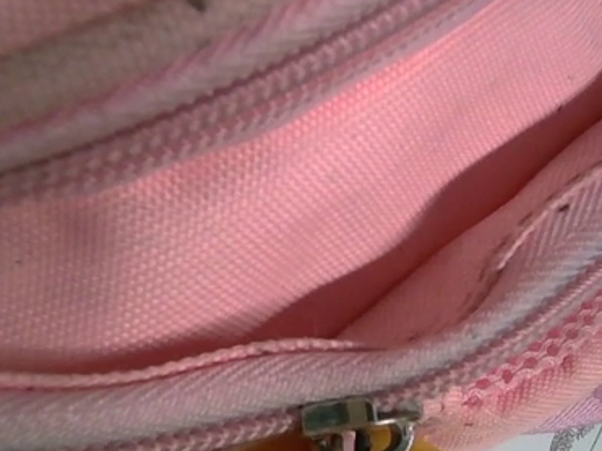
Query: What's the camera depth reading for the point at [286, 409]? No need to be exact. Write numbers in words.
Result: eight centimetres
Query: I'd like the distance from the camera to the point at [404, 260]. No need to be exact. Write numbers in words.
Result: nine centimetres
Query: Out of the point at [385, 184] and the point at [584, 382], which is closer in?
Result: the point at [385, 184]
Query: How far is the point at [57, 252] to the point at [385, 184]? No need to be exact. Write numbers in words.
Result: four centimetres
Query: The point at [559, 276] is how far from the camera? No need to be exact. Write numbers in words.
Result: eight centimetres
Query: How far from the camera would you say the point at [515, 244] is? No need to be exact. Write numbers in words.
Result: eight centimetres
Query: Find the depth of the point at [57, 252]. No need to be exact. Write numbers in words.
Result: seven centimetres
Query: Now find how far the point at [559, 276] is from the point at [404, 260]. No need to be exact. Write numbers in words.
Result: two centimetres
